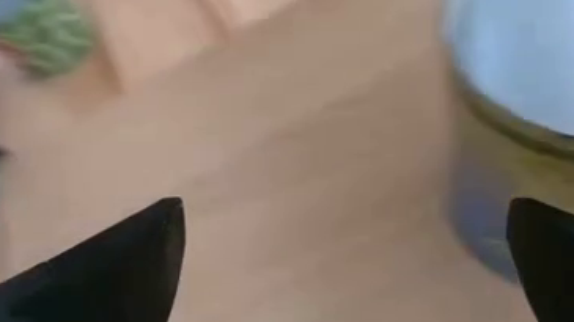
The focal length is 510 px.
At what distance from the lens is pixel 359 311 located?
7.34 inches

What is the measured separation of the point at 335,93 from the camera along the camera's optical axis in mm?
236

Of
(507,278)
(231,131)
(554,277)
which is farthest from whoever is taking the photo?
(231,131)

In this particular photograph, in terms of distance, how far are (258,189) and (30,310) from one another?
161 mm

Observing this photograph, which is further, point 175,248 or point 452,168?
point 452,168

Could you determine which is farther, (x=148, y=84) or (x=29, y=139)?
(x=29, y=139)

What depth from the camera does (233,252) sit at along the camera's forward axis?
21.1 cm

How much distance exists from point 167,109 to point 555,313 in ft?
0.681

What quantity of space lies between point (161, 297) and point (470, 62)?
3.16 inches

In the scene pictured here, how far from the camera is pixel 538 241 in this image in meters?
0.095

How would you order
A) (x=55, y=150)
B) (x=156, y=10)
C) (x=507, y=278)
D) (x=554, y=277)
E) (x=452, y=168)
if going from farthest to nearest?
(x=156, y=10)
(x=55, y=150)
(x=452, y=168)
(x=507, y=278)
(x=554, y=277)

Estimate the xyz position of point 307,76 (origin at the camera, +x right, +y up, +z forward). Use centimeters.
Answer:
(1.0, 4.1, 24.5)

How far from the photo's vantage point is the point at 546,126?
9.9cm

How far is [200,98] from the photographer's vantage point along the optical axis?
25.7 centimetres

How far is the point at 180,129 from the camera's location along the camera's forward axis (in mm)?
251

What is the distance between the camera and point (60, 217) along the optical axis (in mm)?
244

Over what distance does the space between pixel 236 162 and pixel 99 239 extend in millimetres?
148

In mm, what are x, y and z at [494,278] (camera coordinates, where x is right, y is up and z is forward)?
(73, -41, 179)

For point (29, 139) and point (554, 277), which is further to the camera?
point (29, 139)

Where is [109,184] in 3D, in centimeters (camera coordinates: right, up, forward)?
(-8.4, -1.1, 24.6)

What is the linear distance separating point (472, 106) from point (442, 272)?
0.092 metres

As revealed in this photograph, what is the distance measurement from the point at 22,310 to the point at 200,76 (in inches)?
8.31

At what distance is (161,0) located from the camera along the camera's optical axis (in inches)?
14.89
